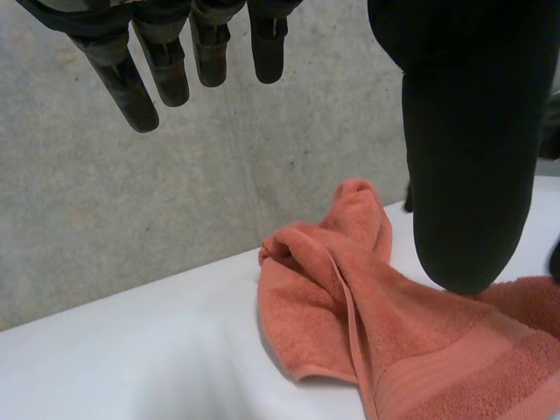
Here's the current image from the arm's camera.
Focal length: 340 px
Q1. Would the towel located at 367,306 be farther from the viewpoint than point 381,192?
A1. No.

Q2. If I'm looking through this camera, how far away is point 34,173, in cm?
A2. 55.8 cm.

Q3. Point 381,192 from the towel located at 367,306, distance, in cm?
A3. 52.9 cm.

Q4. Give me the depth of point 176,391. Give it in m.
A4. 0.334 m.

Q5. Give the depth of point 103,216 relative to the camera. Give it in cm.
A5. 60.5 cm.

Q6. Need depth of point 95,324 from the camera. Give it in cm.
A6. 52.4 cm.

